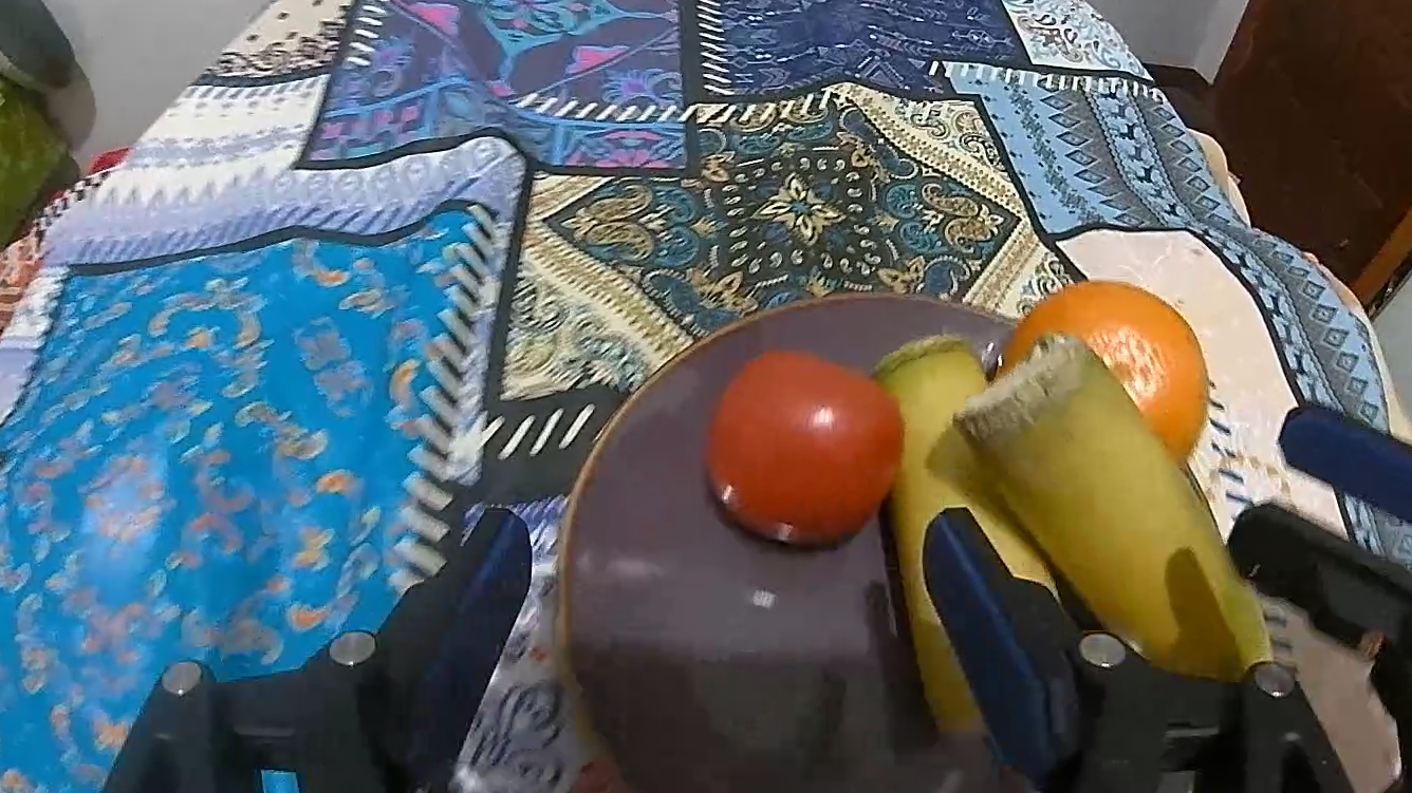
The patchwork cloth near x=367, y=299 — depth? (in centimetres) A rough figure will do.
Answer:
roughly 22 cm
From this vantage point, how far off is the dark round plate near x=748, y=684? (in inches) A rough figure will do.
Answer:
roughly 6 in
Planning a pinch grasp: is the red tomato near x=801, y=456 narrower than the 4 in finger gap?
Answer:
yes
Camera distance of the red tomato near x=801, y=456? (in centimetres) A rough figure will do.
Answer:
roughly 15 cm
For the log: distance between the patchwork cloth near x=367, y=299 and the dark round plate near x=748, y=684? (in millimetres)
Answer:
roughly 190 mm
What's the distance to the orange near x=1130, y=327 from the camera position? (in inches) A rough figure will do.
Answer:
roughly 6 in
